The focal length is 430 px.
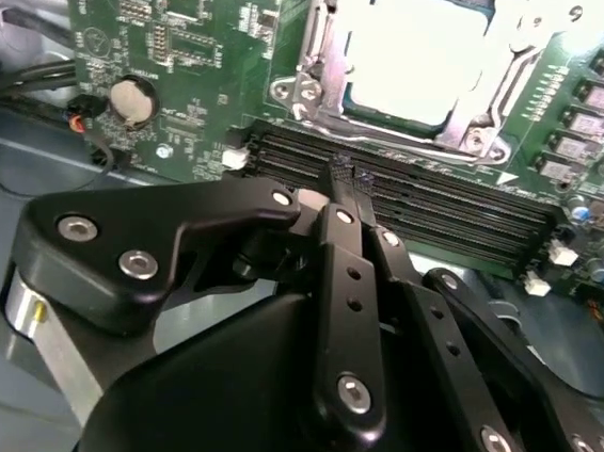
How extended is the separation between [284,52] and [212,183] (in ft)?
0.289

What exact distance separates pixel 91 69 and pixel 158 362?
17.4 centimetres

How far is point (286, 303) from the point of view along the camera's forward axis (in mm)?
86

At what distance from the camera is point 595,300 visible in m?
0.205

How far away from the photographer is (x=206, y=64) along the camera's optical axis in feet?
0.583

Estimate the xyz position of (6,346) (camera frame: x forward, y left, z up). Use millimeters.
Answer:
(80, 56, -23)

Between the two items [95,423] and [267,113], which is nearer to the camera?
[95,423]

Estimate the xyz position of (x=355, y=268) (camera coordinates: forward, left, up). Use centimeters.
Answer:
(9.5, -1.2, -0.9)

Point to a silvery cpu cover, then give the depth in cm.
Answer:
(331,64), 16.0 cm

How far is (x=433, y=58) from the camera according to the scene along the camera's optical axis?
150 millimetres

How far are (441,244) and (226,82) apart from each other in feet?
0.410

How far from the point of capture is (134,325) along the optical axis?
7.1 centimetres

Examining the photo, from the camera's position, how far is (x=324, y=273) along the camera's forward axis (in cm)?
8.8

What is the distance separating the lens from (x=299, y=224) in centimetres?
11.6

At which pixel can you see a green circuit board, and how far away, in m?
(181, 48), 0.176 m

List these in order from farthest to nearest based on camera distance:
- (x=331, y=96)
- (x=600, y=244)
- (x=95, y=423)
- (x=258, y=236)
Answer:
1. (x=600, y=244)
2. (x=331, y=96)
3. (x=258, y=236)
4. (x=95, y=423)

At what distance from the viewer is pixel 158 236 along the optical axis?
80 millimetres

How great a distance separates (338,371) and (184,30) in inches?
6.17

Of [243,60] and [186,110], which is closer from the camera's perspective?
[243,60]
